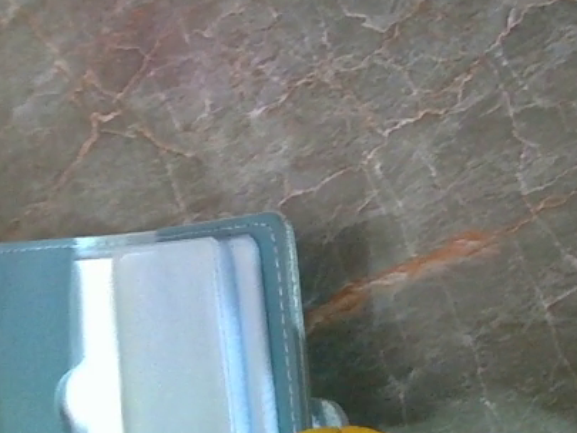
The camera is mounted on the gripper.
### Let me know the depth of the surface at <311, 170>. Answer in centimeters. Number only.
14.5

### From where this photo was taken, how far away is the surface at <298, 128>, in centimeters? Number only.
14.8

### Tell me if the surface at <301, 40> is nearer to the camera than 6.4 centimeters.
No

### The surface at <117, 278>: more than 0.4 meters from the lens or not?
No

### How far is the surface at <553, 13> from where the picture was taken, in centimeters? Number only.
11.3

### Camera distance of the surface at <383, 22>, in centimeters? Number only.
13.5

